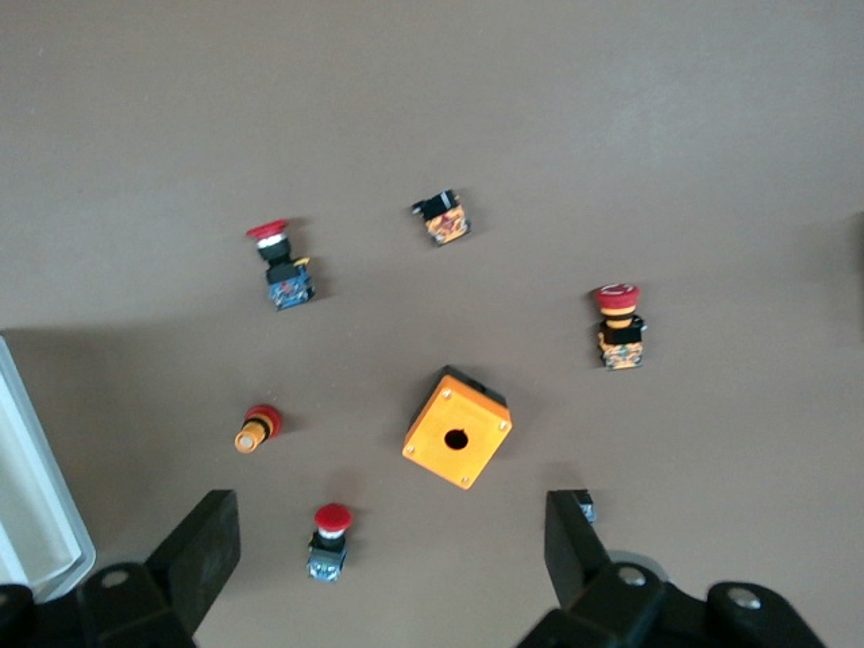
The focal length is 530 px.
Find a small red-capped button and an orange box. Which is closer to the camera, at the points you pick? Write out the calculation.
Small red-capped button: at (327, 539), depth ≈ 54.8 cm
Orange box: at (458, 427), depth ≈ 46.6 cm
Compare the depths: 46.6 < 54.8
Answer: orange box
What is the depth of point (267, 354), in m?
0.53
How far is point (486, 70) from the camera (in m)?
0.45
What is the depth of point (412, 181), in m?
0.47
